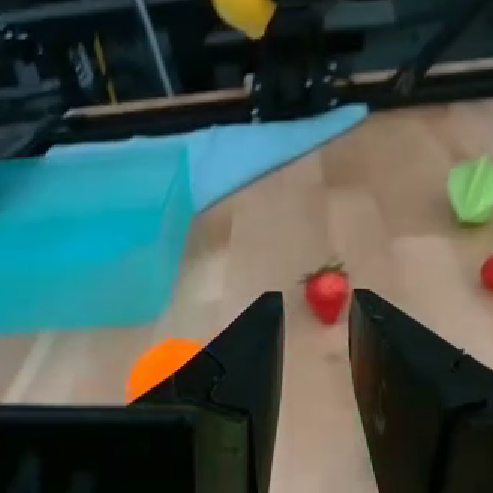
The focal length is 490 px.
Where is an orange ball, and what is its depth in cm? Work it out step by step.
Location: (161, 360)
Edge pixels: (125, 386), (190, 340)
Apparent size = sqrt((190 - 125)^2 + (386 - 340)^2) = 80 px
Physical size: about 4.4 cm
Distance = focal length * physical size / apparent size = 490 * 4.4 / 80 = 26.9 cm
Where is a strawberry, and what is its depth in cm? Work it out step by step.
Location: (324, 283)
Edge pixels: (317, 270), (339, 314)
Apparent size = sqrt((339 - 317)^2 + (314 - 270)^2) = 49 px
Physical size: about 3.4 cm
Distance = focal length * physical size / apparent size = 490 * 3.4 / 49 = 34.0 cm
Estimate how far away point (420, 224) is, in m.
0.427
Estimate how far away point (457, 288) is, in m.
0.353
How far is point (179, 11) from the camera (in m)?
0.898
